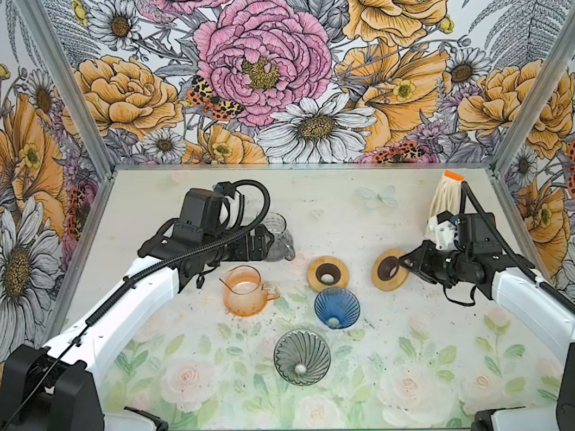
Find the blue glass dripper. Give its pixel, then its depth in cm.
(332, 305), 90.9 cm
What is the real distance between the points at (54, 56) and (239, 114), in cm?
45.9
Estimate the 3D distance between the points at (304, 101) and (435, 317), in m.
0.632
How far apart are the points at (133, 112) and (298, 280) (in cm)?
64.3
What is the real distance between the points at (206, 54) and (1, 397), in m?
0.811
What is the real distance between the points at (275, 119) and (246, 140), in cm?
11.4
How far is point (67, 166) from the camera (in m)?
1.068
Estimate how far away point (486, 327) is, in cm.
92.2
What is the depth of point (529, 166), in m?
1.140
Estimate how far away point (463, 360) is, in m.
0.877
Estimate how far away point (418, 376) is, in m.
0.856
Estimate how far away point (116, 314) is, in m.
0.492
